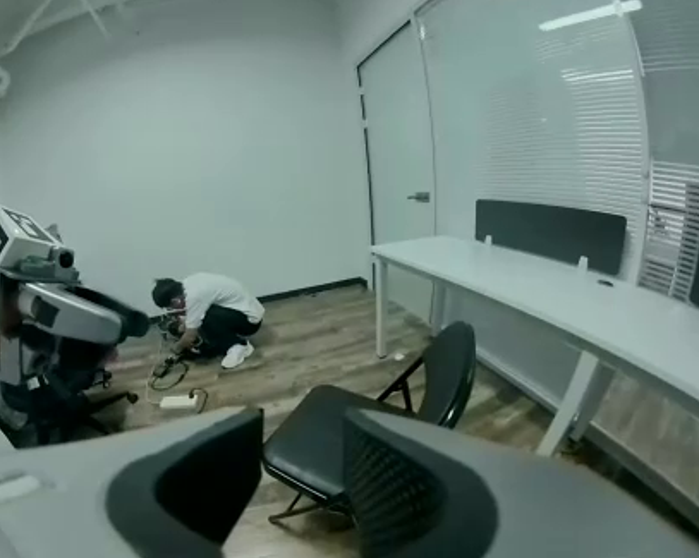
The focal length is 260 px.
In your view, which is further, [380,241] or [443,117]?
[380,241]

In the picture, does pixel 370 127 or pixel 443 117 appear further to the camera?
pixel 370 127

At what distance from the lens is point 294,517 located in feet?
2.429

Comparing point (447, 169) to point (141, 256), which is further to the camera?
point (141, 256)

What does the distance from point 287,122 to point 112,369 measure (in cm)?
269.8

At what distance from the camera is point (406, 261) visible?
124.1 cm

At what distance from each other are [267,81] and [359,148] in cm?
113.3

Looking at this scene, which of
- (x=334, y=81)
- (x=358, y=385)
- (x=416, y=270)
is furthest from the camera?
(x=334, y=81)

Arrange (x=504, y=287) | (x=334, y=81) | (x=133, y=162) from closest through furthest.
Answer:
1. (x=504, y=287)
2. (x=133, y=162)
3. (x=334, y=81)

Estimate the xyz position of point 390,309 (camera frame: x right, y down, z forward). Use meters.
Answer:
(0.386, 0.286, 2.425)

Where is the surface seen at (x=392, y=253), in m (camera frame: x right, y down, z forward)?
(0.229, -0.136, 1.386)

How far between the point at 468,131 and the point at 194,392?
2289 millimetres

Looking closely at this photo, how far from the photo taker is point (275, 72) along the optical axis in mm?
2077

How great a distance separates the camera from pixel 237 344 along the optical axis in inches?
66.72

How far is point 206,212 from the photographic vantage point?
2.148 meters

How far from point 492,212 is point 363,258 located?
1.630 meters

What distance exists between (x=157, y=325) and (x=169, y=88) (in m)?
2.308

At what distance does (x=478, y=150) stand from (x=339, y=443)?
1593 mm

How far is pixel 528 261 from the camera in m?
1.097

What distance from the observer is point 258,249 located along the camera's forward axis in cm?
245.2

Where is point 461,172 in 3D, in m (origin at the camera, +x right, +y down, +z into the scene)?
(0.704, -0.650, 1.530)

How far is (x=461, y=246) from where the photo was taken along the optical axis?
4.709 feet

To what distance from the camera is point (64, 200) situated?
1.485 metres
